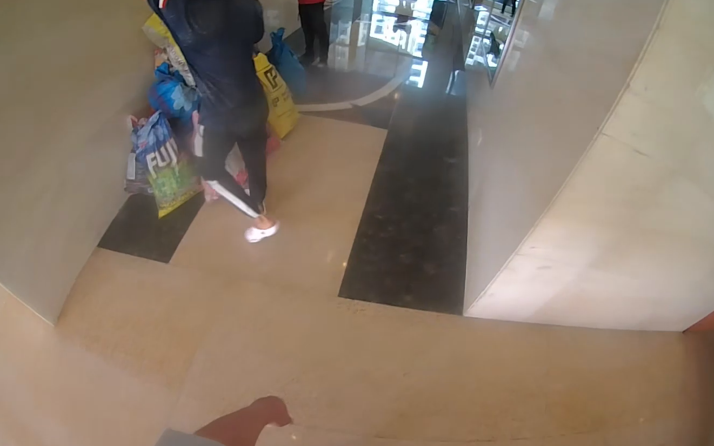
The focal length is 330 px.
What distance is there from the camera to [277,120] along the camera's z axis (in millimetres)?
2147

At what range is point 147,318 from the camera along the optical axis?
4.489 ft

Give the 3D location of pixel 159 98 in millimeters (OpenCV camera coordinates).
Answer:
(-1194, -792, 1656)

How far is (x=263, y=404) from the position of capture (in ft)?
1.934

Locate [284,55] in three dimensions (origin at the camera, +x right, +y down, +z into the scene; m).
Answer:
(-0.565, -1.313, 2.307)

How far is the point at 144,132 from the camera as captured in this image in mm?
1490

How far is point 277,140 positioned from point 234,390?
5.103 feet

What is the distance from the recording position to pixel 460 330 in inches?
57.51

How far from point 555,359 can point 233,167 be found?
2014 mm

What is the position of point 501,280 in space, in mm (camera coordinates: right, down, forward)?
(594, 225, 1258)

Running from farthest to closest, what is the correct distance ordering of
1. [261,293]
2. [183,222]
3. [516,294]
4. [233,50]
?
[183,222], [261,293], [516,294], [233,50]

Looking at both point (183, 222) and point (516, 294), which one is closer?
point (516, 294)

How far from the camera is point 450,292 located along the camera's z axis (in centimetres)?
162.6

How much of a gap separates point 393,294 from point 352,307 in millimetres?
219

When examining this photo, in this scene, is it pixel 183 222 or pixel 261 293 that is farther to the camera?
pixel 183 222

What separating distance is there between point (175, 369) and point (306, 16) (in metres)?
2.926

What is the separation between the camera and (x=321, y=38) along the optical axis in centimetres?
272.8

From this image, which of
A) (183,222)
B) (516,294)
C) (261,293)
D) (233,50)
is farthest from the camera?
(183,222)

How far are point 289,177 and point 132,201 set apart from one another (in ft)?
3.362

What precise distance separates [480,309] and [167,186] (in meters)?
1.797

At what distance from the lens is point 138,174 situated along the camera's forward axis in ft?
5.493

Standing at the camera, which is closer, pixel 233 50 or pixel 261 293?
pixel 233 50

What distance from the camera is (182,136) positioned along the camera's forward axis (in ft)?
5.754
